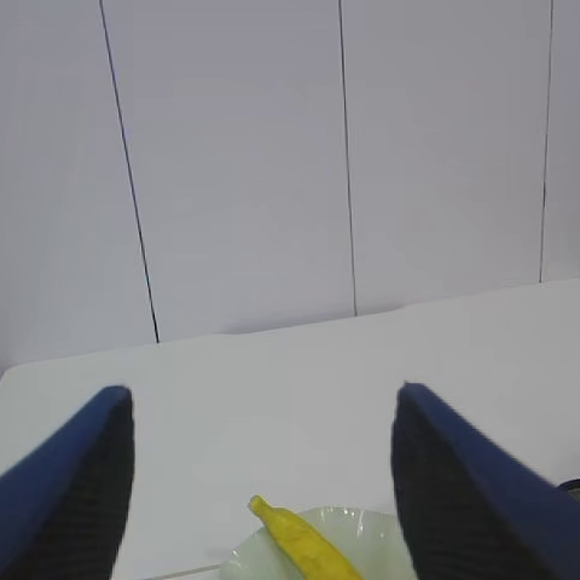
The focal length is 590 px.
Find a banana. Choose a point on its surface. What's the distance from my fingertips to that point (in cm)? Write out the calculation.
Where the fingertips would meet: pixel (262, 426), depth ~ 12.0 cm
Banana: pixel (318, 561), depth ~ 52.8 cm
Ahead = object depth - fingertip depth = 52.8 - 12.0 = 40.8 cm
Right of the fingertips ~ 5.7 cm
Down from the fingertips ~ 22.5 cm
Straight-line distance = sqrt(ahead**2 + right**2 + down**2) = sqrt(40.8**2 + 5.7**2 + 22.5**2) = 46.9 cm
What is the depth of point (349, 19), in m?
1.006
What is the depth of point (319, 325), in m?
1.134
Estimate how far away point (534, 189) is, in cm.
115.3
